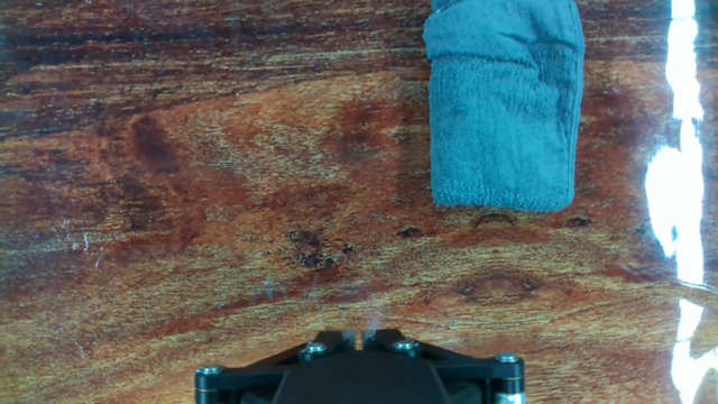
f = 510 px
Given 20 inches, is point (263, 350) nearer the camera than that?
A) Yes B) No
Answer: A
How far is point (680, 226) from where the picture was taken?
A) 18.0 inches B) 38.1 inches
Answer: A
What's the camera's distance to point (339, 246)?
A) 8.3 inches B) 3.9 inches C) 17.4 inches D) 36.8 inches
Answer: C
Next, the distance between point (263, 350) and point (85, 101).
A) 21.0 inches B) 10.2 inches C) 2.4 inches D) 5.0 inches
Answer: B
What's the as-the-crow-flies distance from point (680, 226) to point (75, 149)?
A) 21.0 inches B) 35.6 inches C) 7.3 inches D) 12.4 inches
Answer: A
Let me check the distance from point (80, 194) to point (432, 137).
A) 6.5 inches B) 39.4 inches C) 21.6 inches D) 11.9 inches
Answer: D
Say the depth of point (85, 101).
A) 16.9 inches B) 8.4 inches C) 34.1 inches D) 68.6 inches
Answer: A
